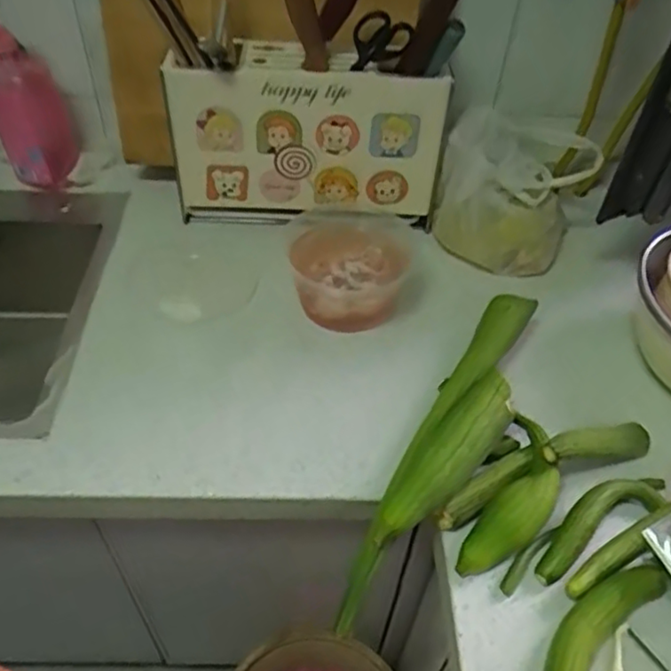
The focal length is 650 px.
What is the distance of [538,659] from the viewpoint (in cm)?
56.2

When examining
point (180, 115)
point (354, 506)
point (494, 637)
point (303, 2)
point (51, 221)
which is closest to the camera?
point (494, 637)

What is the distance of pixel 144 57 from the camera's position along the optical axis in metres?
0.819

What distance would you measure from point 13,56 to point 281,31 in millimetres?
354

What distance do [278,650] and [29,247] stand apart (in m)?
0.729

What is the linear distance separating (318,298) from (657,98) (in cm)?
42.6

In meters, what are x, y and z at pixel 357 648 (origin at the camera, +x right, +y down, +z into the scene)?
(0.034, 0.492, 1.016)

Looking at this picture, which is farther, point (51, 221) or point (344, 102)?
point (51, 221)

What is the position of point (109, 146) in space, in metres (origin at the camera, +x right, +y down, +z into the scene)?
(-0.351, -0.294, 1.004)

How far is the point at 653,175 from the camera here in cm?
74.0

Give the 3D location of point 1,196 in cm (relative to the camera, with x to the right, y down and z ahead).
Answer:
(-50.4, -21.0, 97.6)

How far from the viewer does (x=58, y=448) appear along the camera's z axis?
0.687 meters

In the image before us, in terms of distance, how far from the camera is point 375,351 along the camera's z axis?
0.805 metres

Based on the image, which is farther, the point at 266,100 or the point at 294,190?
the point at 294,190

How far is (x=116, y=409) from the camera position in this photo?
728 mm

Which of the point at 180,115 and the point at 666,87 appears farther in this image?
the point at 180,115

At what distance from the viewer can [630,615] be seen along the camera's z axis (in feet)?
1.940

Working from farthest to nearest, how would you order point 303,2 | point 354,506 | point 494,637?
point 303,2
point 354,506
point 494,637

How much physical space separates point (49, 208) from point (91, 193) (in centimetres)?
6.5

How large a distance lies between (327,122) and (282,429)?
1.266 ft

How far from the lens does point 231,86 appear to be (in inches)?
30.95

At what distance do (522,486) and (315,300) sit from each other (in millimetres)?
317

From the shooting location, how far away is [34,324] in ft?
3.389
